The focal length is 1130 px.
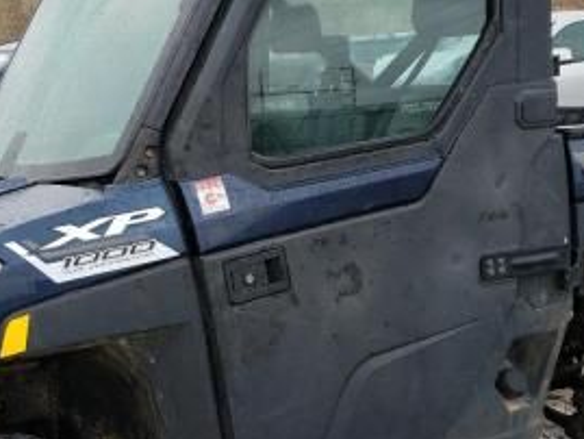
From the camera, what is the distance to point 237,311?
2794 mm

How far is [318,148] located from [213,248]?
411 millimetres

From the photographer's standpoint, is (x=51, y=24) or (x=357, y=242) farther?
(x=51, y=24)

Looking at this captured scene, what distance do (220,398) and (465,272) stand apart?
800mm

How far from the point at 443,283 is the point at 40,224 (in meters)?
1.13

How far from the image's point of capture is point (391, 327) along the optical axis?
303cm

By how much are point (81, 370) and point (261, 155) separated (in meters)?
0.75

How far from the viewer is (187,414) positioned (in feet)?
9.11

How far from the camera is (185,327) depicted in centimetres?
274

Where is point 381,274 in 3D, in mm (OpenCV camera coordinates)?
(234, 147, 2992)

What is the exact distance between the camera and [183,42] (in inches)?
109

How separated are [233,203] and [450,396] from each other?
2.91 ft

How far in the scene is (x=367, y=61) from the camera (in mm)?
3040

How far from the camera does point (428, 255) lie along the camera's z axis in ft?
10.1

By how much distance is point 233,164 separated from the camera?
2801 mm

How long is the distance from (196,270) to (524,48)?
116 cm

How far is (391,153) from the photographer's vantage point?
9.96 ft

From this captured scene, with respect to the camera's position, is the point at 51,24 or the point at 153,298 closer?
the point at 153,298

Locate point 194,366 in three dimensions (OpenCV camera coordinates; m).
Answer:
(-0.24, 0.36, 2.77)

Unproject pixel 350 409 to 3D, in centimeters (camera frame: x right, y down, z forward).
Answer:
(16, 51, 299)
